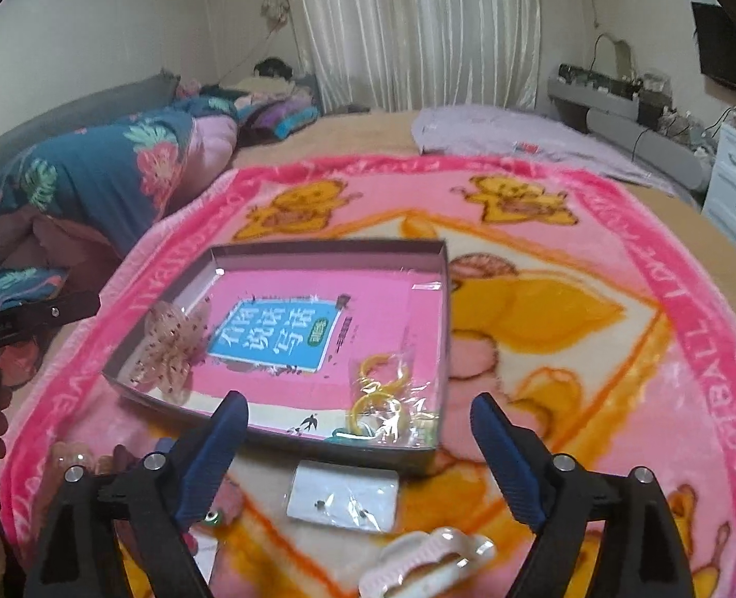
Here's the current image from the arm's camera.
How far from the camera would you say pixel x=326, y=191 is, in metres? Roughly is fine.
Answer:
about 0.56 metres
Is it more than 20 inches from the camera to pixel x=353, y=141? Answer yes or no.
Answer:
yes
